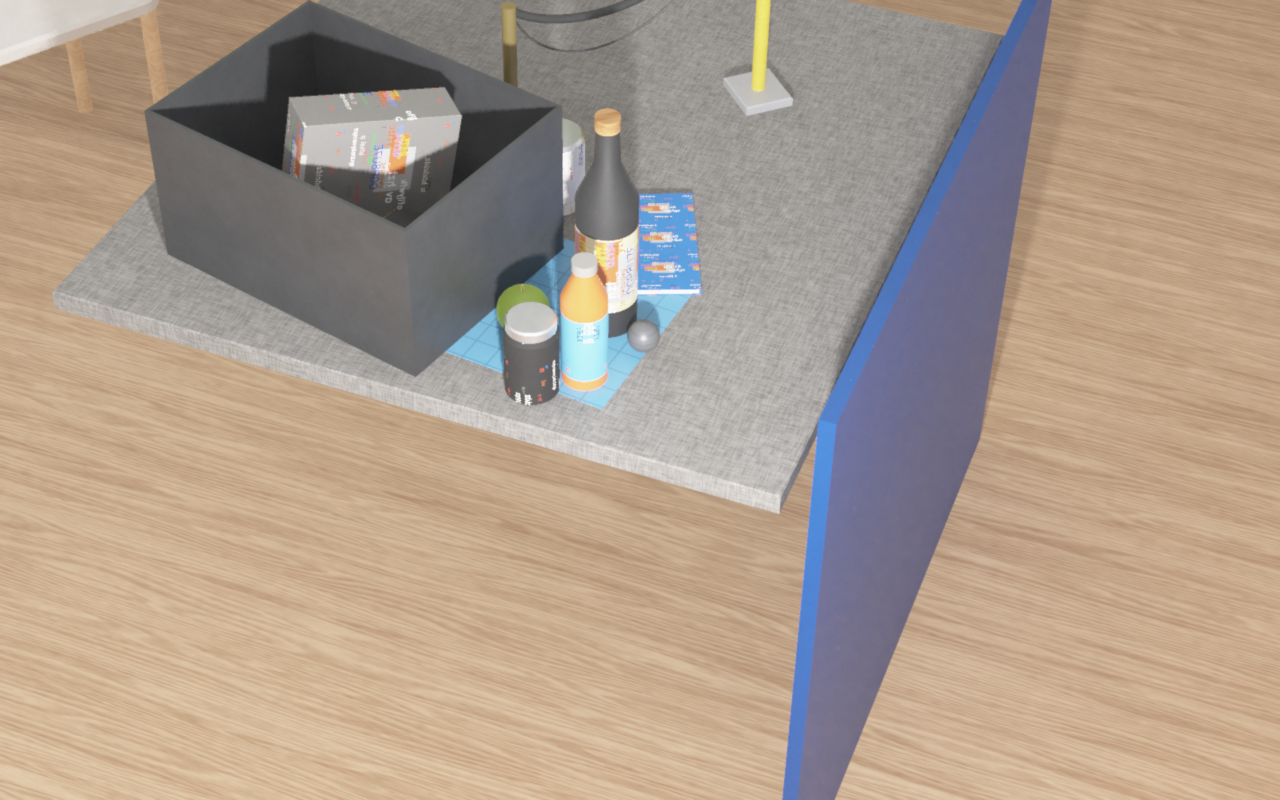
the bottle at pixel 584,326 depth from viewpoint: 2.57 m
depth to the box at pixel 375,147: 2.66 m
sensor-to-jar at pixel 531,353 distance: 2.56 m
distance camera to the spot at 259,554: 3.52 m
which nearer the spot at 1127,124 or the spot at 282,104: The spot at 282,104
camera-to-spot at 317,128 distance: 2.61 m
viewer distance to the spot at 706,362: 2.68 m
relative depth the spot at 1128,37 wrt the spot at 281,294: 1.93 m
